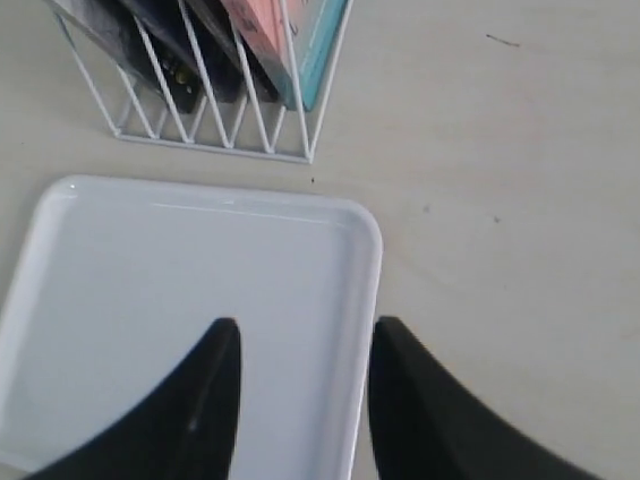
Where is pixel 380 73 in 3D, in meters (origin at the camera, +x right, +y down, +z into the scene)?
(0.041, -0.114, 0.376)

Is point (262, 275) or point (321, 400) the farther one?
point (262, 275)

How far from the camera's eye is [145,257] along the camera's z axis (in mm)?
381

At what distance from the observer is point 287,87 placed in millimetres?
346

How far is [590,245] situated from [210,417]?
0.908ft

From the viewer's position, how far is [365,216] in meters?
0.347

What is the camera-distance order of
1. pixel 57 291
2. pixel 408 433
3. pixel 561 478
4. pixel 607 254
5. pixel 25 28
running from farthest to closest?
pixel 25 28, pixel 57 291, pixel 607 254, pixel 408 433, pixel 561 478

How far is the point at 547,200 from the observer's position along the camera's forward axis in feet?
1.053

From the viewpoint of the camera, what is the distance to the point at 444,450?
74 mm

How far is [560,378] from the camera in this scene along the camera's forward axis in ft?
0.969

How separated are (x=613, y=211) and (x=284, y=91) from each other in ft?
0.663

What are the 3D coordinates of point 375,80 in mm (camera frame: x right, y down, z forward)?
(38, -108, 375)

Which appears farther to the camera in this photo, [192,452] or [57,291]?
[57,291]

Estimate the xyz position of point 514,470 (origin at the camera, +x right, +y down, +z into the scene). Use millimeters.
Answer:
(23, 27, 69)

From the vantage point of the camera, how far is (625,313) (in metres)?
0.295

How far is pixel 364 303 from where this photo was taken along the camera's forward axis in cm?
33.2

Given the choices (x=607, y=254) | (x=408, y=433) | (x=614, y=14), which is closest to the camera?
(x=408, y=433)

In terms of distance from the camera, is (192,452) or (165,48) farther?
(165,48)

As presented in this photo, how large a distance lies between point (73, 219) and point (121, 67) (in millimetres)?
120

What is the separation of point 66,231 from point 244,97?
16.3 centimetres

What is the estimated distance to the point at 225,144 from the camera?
39.0 cm

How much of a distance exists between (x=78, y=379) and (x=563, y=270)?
0.997 feet

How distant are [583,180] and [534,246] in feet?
0.154
